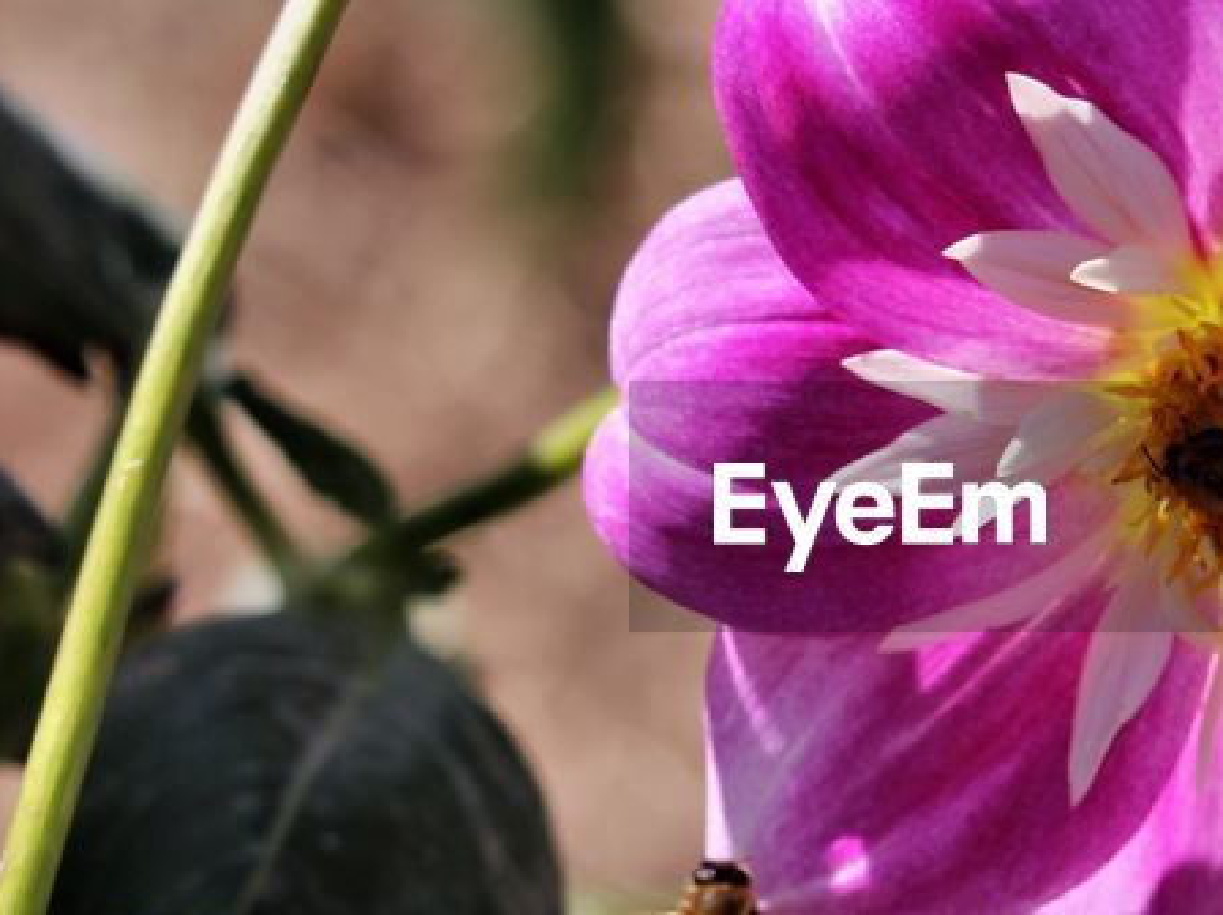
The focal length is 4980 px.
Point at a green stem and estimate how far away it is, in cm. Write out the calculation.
Position in the image: (491, 488)
Opposite edges: (330, 575), (616, 407)
Size in the image = sqrt((616 - 330)^2 + (575 - 407)^2) = 332 px
Physical size: about 2.1 cm
Depth = focal length * physical size / size in the image = 4980 * 2.1 / 332 = 31.5 cm
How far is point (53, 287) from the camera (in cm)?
33.9
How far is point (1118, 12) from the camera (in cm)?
27.3
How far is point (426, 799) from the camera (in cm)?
30.6
